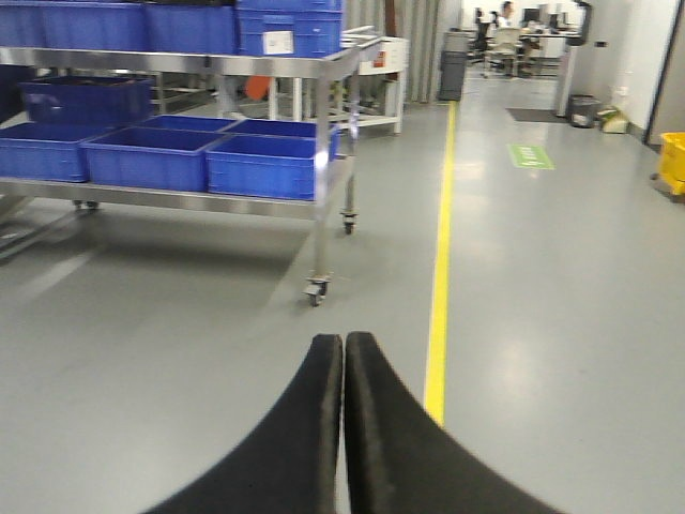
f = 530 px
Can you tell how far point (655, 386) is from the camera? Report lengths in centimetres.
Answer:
166.3 centimetres.
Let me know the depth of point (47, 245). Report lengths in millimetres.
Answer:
2500 millimetres.
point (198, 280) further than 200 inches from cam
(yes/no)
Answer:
No.
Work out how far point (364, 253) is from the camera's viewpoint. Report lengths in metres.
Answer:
2.495 metres.
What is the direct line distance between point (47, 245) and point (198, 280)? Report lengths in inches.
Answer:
33.1 inches.
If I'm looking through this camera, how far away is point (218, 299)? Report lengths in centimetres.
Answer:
206.7 centimetres.
